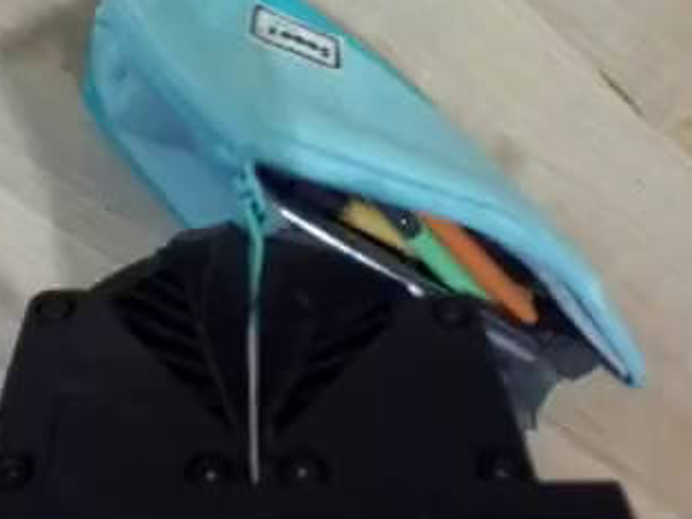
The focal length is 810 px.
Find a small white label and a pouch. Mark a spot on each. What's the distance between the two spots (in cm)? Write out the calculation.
Small white label: at (285, 34), depth ~ 26.6 cm
Pouch: at (233, 87), depth ~ 23.2 cm
Gap in the image plane ~ 2.7 cm
Depth gap = 26.6 - 23.2 = 3.4 cm
Straight-line distance = sqrt(gap in the image plane**2 + depth gap**2) = sqrt(2.7**2 + 3.4**2) = 4.3 cm
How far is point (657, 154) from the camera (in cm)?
35.4
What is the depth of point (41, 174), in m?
0.308
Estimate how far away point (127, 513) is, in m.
0.119
